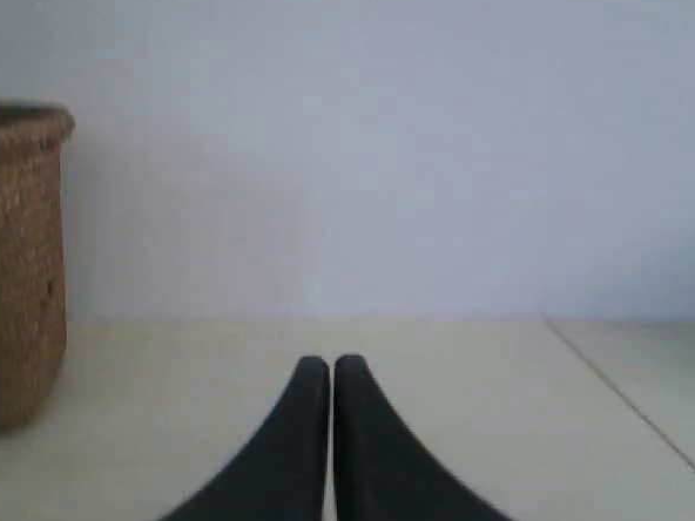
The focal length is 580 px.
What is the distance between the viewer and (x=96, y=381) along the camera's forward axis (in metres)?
0.56

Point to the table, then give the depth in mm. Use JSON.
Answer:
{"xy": [621, 394], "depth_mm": 582}

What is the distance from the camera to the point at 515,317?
741 millimetres

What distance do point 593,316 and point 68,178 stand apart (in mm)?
649

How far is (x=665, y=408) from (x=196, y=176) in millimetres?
523

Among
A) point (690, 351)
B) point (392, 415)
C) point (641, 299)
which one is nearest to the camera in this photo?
point (392, 415)

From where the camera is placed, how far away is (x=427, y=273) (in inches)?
27.87

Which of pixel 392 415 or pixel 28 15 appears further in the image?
pixel 28 15

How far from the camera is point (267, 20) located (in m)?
0.57

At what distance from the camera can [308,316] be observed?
710mm

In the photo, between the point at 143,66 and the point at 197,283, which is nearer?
the point at 143,66

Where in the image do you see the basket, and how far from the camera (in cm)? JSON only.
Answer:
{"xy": [12, 266], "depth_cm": 44.7}

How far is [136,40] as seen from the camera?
1.859 ft

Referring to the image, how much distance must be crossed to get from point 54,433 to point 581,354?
0.53m

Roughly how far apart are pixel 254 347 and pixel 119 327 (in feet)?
0.53

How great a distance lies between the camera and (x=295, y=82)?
23.64 inches

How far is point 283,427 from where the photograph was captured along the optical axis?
8.7cm

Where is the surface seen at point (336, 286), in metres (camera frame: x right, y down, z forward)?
(-0.014, 0.032, 0.700)

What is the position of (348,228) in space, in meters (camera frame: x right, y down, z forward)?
(0.001, -0.038, 0.672)
